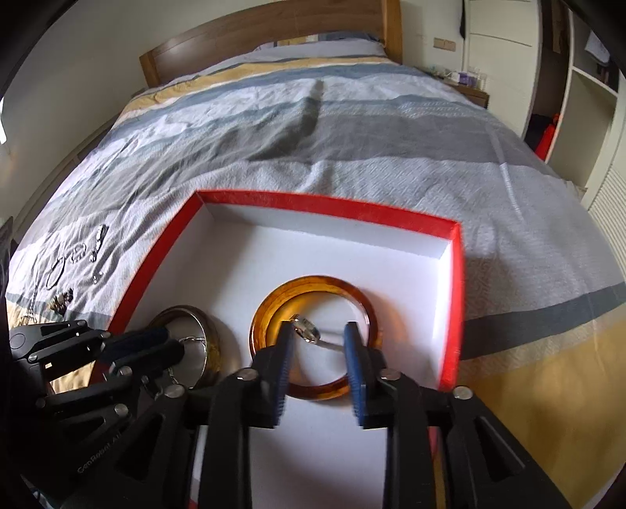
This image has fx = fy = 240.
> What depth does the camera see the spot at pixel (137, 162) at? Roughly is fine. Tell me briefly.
About 376 mm from the camera.
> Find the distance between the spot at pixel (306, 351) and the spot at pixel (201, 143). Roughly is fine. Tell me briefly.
The distance is about 378 mm.
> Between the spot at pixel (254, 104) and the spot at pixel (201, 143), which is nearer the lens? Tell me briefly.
The spot at pixel (201, 143) is nearer the lens.
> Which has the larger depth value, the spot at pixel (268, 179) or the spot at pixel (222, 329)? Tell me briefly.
I think the spot at pixel (268, 179).
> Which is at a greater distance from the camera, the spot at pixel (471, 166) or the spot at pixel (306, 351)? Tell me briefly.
The spot at pixel (471, 166) is farther.
